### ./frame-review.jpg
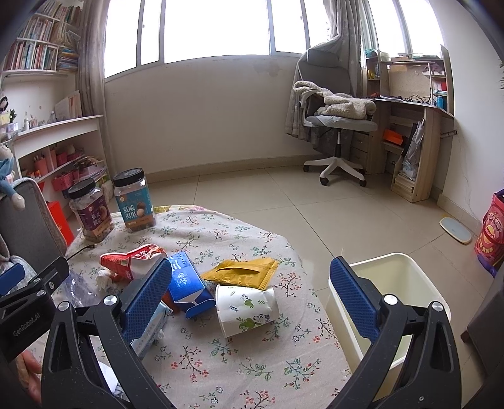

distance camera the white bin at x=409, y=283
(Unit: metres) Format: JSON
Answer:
{"estimate_m": 0.297}
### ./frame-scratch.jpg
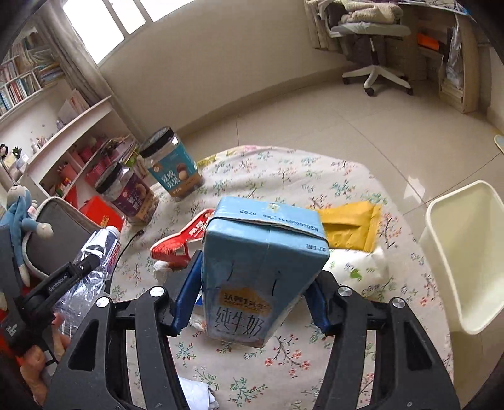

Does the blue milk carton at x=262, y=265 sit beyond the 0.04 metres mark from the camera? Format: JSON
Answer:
{"estimate": true}
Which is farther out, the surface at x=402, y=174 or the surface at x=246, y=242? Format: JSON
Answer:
{"estimate": "surface at x=402, y=174"}
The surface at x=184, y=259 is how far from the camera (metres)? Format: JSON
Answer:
{"estimate_m": 0.252}
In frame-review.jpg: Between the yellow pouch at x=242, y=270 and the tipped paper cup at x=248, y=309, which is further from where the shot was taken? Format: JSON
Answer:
{"estimate": "yellow pouch"}
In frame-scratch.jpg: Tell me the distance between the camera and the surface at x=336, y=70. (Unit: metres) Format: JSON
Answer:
{"estimate_m": 1.227}
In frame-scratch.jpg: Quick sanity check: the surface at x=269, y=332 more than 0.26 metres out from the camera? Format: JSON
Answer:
{"estimate": false}
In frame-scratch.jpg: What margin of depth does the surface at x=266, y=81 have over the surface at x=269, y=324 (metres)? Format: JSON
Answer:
{"estimate_m": 1.214}
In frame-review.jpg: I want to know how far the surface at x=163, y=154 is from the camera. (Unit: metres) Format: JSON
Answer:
{"estimate_m": 1.539}
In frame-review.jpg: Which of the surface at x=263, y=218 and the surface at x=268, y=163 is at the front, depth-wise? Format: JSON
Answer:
{"estimate": "surface at x=263, y=218"}
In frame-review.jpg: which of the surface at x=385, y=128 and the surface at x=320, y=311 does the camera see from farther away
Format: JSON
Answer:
{"estimate": "surface at x=385, y=128"}
